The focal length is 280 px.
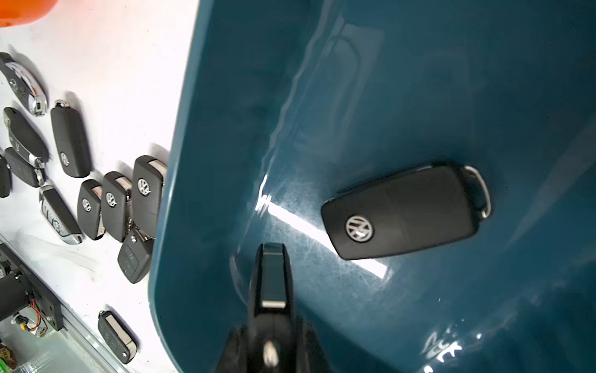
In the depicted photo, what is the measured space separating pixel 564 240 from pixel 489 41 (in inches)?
3.08

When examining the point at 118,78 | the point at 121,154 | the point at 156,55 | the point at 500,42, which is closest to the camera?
the point at 500,42

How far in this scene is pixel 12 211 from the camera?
400 mm

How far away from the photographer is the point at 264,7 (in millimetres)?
102

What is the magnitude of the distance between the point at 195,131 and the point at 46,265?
481mm

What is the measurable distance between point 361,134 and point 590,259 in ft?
0.318

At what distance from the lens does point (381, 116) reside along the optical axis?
0.134 metres

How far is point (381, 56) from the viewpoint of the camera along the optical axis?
126mm

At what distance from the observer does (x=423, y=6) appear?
115mm

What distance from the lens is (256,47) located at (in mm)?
111

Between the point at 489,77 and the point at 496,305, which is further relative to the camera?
the point at 496,305

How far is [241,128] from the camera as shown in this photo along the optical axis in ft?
0.438

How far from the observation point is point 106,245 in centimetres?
29.1

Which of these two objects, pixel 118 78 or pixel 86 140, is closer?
pixel 118 78

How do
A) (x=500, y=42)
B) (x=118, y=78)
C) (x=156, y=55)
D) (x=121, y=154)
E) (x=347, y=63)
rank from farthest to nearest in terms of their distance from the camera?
(x=121, y=154)
(x=118, y=78)
(x=156, y=55)
(x=347, y=63)
(x=500, y=42)

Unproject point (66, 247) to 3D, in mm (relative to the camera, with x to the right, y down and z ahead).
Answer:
(-317, 77, 344)

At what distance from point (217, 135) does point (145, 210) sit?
13.3 cm

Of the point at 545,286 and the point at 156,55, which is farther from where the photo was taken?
the point at 156,55

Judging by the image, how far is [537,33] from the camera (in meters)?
0.106

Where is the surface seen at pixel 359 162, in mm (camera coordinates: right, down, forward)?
(30, -12, 144)

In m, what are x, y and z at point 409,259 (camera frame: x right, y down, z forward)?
(0.056, 0.035, 0.149)

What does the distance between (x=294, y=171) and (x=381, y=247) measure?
60 millimetres

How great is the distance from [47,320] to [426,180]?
2.026 ft
